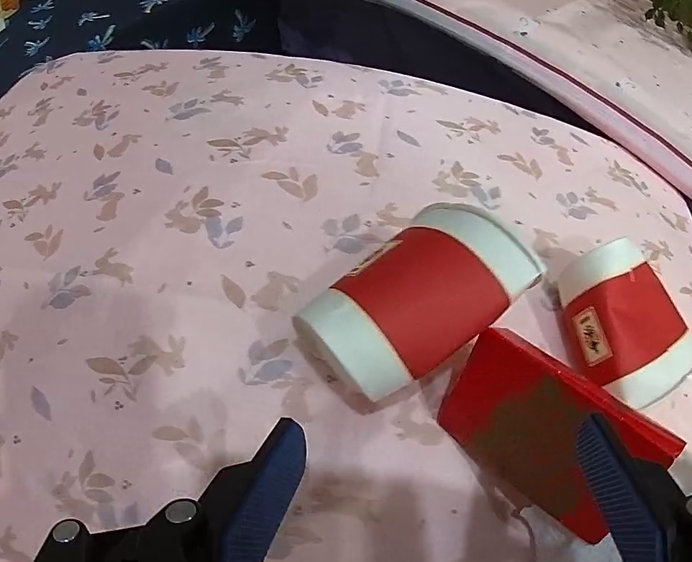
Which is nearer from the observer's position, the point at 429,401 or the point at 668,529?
the point at 668,529

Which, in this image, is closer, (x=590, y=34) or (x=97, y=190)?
(x=97, y=190)

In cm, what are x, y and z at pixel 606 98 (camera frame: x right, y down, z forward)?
(22.3, -16.9, 32.2)

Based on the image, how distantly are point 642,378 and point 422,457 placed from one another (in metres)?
0.113

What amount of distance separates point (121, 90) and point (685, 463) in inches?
18.73

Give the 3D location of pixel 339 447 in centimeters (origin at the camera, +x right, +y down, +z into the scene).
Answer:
(-0.5, 7.0, 17.9)

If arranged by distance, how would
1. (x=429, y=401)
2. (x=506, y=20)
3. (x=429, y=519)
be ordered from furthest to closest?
(x=506, y=20), (x=429, y=401), (x=429, y=519)

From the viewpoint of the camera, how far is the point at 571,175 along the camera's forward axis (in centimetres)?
29.7

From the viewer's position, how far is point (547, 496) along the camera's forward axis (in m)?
0.145

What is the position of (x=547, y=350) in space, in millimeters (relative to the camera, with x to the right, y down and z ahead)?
(105, 36, 212)

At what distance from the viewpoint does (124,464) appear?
164mm

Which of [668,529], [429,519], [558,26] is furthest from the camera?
[558,26]

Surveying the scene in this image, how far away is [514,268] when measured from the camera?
161 mm

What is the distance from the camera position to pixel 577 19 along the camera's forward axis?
0.427 m

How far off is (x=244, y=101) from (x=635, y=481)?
0.315 meters

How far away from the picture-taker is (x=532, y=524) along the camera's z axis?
0.528 ft

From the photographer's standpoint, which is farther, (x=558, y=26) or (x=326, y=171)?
(x=558, y=26)

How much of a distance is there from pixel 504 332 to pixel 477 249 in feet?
0.107

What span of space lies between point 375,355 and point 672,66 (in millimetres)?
589

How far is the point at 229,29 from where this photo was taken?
0.580 meters

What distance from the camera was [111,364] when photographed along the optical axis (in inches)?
7.39

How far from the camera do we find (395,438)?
18.2cm

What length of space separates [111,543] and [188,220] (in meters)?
0.188
